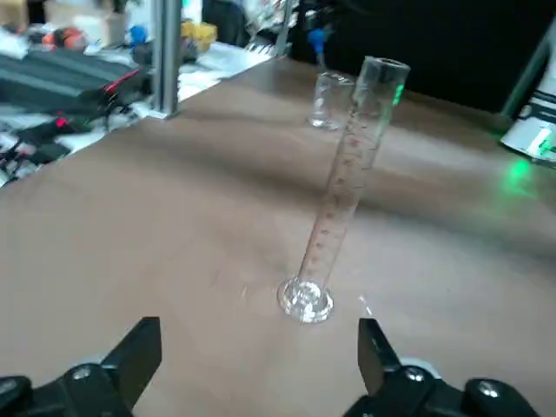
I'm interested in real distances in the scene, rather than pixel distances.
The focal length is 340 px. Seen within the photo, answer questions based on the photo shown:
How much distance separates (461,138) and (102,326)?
3.701ft

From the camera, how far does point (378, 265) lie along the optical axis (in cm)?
43.6

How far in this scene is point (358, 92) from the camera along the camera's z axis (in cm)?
23.3

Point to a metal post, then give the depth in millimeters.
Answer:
(166, 53), 641 millimeters

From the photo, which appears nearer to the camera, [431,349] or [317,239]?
[317,239]

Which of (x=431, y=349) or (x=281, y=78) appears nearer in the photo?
(x=431, y=349)

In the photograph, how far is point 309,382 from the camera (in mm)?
282

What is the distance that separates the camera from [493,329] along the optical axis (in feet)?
1.25

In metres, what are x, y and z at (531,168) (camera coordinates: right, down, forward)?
(0.723, -0.130, 0.959)

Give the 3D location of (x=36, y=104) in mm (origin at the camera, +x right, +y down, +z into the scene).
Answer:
(-432, -193, 592)

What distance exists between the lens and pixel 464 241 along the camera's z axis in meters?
0.53

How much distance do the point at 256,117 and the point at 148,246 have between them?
535mm

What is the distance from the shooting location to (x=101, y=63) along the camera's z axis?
719 millimetres

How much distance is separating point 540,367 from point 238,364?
0.31 metres

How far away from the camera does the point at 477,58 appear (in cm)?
156.8

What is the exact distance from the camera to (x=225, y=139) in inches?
26.57

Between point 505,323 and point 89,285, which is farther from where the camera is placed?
point 505,323

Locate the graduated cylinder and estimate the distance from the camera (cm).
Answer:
(341,195), 27.6 cm

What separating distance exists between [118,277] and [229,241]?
132 millimetres
